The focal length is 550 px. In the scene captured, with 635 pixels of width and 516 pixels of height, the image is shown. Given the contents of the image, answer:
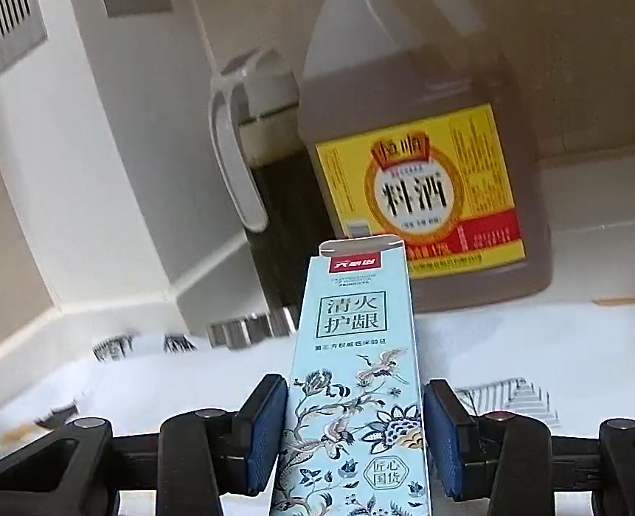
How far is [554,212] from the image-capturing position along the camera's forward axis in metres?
0.38

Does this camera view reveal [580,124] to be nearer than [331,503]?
No

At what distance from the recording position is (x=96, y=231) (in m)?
0.39

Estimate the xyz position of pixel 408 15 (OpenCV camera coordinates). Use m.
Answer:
(0.052, -0.143, 0.300)

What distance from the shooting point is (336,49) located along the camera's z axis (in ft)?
1.03

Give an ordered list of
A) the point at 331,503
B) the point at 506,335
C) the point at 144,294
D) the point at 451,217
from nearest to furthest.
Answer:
the point at 331,503 < the point at 506,335 < the point at 451,217 < the point at 144,294

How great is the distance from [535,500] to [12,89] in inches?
17.30

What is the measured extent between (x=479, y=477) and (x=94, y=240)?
371 millimetres

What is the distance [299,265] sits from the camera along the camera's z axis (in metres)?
0.38

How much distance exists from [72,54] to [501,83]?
0.28 meters

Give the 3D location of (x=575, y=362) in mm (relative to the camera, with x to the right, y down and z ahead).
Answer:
(108, 44, 212)

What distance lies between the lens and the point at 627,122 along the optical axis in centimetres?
35.3

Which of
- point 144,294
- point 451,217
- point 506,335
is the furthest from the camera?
point 144,294

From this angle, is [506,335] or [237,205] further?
[237,205]

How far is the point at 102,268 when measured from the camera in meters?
0.41

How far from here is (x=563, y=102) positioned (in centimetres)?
36.7

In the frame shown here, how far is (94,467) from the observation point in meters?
0.08

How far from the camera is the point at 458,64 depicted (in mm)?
296

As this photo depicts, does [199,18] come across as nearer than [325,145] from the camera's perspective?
No

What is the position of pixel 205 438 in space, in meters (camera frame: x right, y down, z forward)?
(-0.019, 0.030, 0.088)

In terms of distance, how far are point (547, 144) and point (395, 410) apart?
0.33 metres

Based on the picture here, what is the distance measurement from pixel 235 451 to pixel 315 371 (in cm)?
4.4

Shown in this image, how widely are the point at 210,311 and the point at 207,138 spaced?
0.466ft
